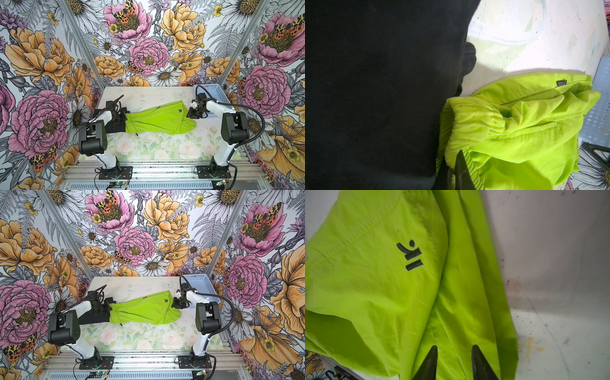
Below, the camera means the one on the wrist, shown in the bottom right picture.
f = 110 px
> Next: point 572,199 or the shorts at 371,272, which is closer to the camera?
point 572,199
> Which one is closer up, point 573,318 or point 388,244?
point 573,318
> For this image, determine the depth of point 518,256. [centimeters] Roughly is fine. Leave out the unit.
10
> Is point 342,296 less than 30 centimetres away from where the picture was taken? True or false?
true
